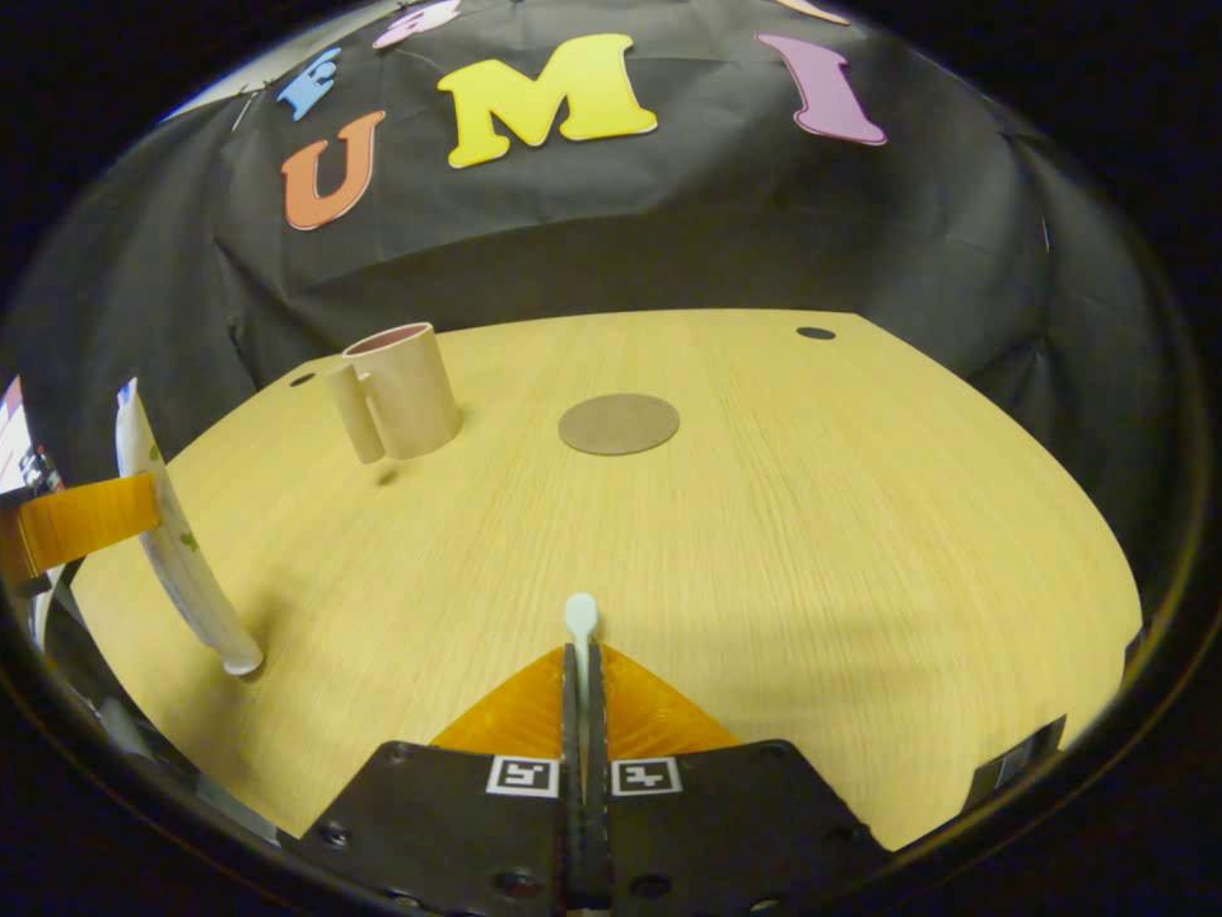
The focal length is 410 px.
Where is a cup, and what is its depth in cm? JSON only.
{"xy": [401, 389], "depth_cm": 28.1}
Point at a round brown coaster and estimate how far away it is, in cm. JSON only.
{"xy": [619, 423], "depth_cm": 32.6}
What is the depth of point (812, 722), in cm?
11.2
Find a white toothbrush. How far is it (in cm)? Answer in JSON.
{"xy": [581, 617], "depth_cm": 16.0}
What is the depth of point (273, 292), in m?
0.67
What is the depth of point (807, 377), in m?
0.36
